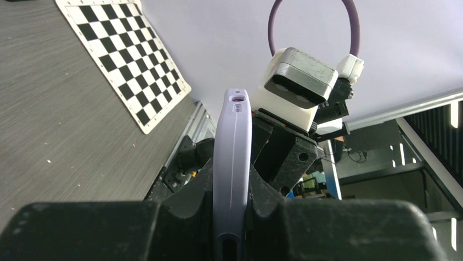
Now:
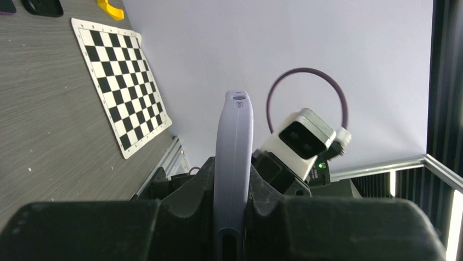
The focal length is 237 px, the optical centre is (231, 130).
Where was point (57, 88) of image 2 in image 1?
[57, 76]
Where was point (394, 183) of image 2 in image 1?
[457, 114]
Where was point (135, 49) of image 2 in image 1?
[136, 17]
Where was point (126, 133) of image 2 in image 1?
[142, 108]
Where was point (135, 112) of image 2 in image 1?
[149, 85]
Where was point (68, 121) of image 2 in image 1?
[77, 108]
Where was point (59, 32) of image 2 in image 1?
[45, 15]
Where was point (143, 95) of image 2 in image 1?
[154, 65]
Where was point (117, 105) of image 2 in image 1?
[126, 82]
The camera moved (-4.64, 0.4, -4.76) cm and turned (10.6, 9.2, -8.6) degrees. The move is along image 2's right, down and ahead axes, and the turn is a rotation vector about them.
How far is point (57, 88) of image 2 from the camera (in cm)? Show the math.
Match in image 1: (57, 76)
Lens distortion: small
Without the rotation = (57, 76) rotated by (-10.6, -9.2, 8.6) degrees = (7, 86)
Shift in x = 7 - 57 = -50 px
Pixels from centre = 7 - 231 = -224 px
Depth = (focal length · move right - pixels from centre · move ahead) / shift = (237 · (-4.64) - (-224) · (-4.76)) / (-50) = (-1099.68 - 1066.24) / (-50) = -2165.92 / (-50) = 43.3 cm
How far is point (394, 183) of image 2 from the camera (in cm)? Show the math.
Match in image 1: (457, 114)
Lens distortion: small
Without the rotation = (457, 114) rotated by (-10.6, -9.2, 8.6) degrees = (393, 185)
Shift in y = 185 - 183 = 2 px, too small to triangulate
Depth by eye ≈ 377.8 cm
